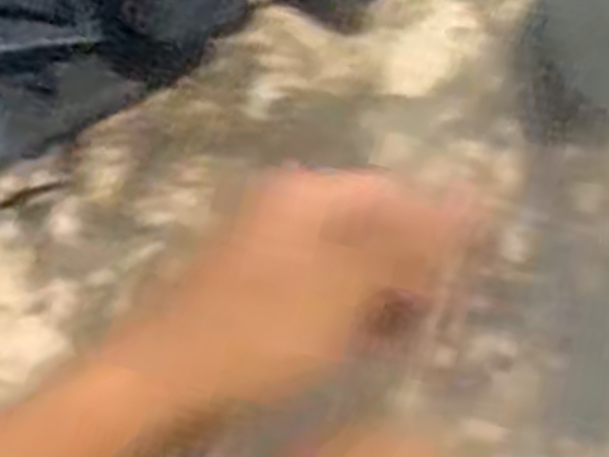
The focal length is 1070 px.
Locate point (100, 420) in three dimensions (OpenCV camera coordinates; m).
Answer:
(-0.061, 0.058, 0.340)

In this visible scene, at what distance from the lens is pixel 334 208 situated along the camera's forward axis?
1.165ft

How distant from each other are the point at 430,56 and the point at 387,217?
37.7cm

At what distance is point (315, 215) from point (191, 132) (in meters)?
0.35

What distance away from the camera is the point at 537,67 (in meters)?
0.70

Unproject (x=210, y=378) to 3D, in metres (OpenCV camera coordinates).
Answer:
(-0.029, 0.048, 0.351)

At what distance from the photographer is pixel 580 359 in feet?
1.92

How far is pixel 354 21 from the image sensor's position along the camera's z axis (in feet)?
2.38

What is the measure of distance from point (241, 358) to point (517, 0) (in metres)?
0.46

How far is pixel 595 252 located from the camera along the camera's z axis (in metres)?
0.62

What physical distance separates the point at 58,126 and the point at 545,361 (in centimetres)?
32.8

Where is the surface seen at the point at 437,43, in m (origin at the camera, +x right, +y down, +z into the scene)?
(0.090, -0.125, 0.717)

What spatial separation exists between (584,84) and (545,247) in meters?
0.13

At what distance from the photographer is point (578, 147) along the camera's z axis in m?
0.66

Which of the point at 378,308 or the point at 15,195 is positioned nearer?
the point at 378,308

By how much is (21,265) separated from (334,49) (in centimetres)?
23.9

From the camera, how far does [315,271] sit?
355mm

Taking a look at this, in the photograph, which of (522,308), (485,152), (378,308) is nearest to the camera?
(378,308)

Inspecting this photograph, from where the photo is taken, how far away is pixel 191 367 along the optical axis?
1.147ft

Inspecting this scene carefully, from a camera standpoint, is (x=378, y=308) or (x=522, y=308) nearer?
(x=378, y=308)

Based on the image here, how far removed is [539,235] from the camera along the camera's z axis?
0.63 meters

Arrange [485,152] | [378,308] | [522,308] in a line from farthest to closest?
[485,152]
[522,308]
[378,308]
